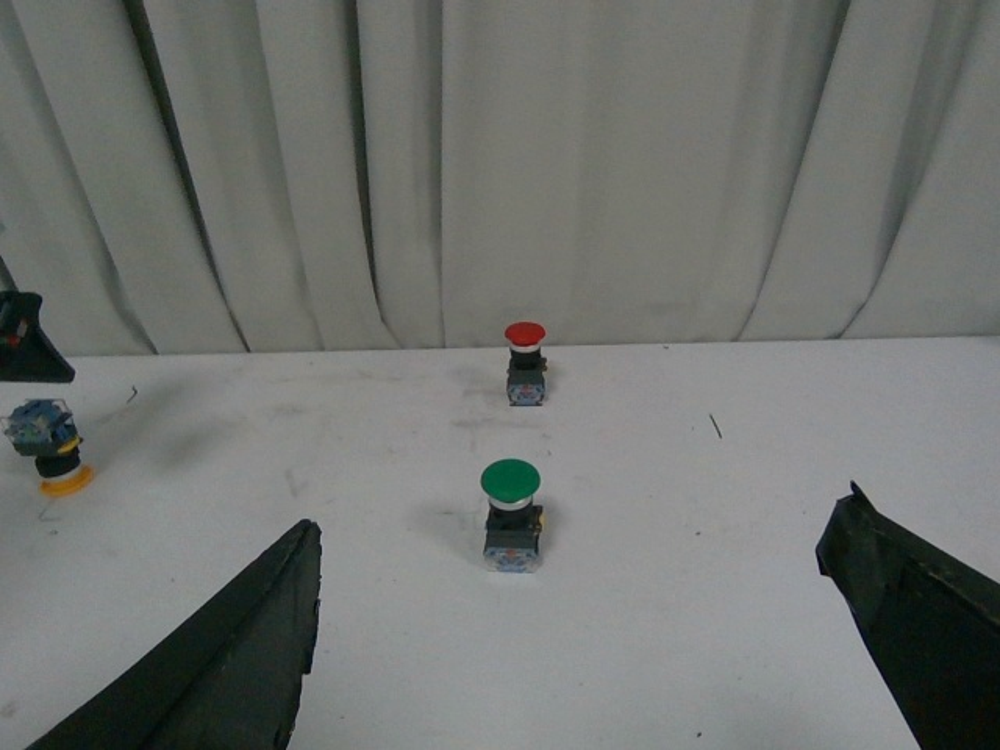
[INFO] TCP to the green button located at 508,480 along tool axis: 23.4 centimetres.
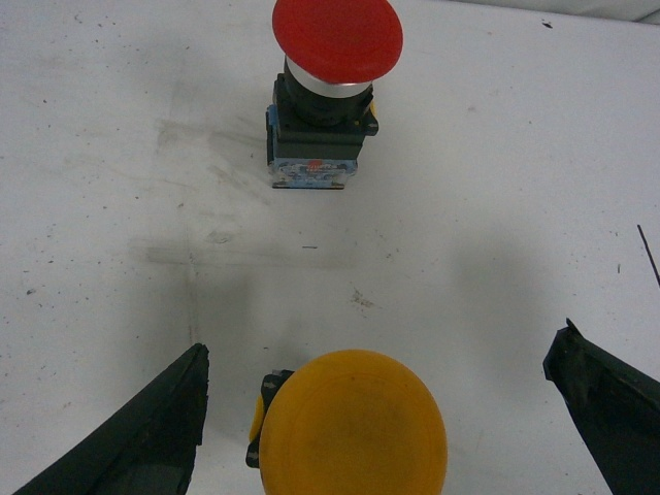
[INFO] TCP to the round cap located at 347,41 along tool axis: 5.3 centimetres.
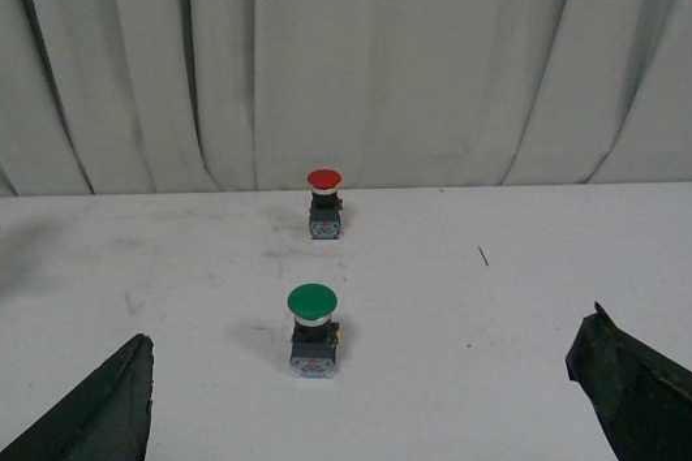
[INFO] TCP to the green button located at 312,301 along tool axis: 23.4 centimetres.
